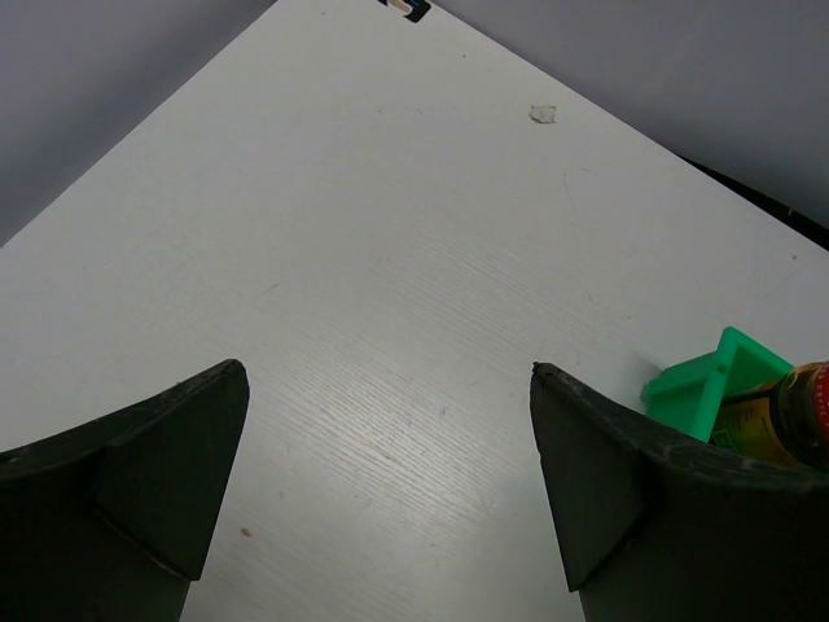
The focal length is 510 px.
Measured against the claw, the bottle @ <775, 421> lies right.
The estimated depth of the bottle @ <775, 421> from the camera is 30.3 cm.
